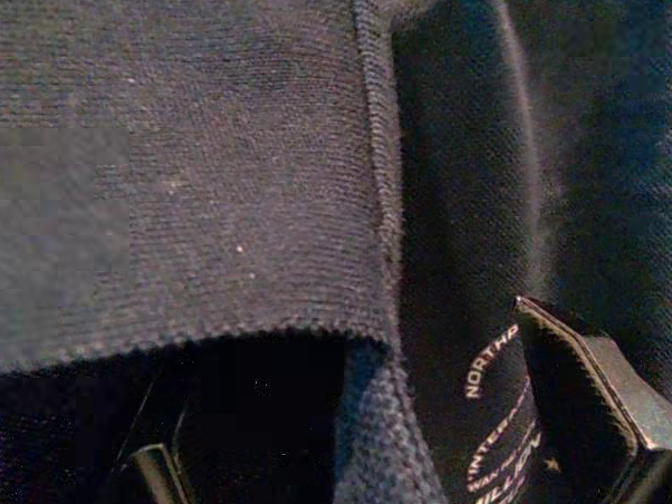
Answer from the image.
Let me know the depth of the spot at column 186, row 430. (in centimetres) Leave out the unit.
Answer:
8.2
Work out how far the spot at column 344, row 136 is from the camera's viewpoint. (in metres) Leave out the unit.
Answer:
0.067
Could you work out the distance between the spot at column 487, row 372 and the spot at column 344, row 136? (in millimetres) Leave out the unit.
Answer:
95
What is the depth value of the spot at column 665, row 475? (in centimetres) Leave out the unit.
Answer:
6.7
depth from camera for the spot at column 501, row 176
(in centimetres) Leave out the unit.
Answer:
11.0
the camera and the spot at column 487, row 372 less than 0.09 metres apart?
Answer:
No.
